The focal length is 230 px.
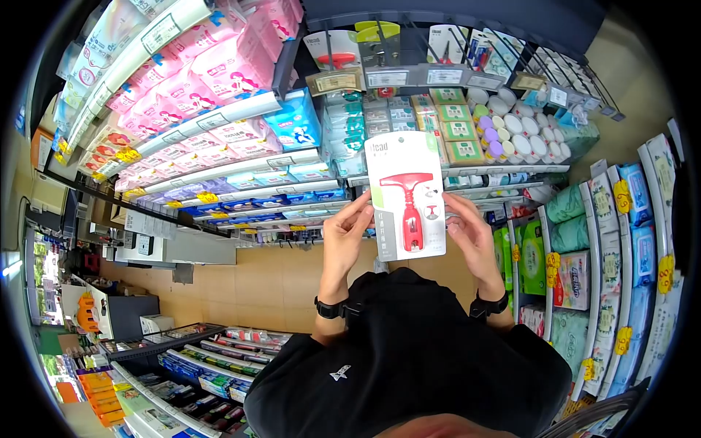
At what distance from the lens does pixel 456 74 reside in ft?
0.884

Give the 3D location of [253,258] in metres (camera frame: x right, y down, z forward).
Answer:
(-0.754, 0.326, 1.719)

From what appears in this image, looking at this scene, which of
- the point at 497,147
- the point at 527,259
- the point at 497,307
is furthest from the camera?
the point at 527,259

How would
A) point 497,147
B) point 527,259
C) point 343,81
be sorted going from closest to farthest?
1. point 343,81
2. point 497,147
3. point 527,259

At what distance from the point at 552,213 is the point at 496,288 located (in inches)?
32.02

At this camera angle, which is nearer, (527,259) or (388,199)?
(388,199)

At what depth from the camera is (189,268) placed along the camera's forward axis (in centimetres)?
186.8

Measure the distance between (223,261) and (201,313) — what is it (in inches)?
23.75

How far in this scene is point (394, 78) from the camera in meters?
0.295

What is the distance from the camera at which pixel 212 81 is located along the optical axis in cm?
23.5

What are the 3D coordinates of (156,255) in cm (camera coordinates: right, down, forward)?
(-118.8, 23.2, 103.1)

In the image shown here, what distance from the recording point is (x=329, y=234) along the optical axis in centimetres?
37.0

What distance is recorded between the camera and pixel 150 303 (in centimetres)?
167.9

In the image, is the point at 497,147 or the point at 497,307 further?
the point at 497,147

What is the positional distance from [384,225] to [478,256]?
0.553 feet

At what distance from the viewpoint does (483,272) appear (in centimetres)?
31.0

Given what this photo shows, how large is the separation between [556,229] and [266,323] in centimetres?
201.8

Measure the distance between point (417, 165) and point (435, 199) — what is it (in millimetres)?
66

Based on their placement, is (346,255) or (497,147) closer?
(346,255)

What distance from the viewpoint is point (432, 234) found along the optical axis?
0.380 metres

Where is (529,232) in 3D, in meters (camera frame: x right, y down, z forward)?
(0.999, 0.075, 0.928)

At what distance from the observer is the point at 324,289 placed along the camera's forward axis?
0.386m

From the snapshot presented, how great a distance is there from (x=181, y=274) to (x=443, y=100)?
266.3cm
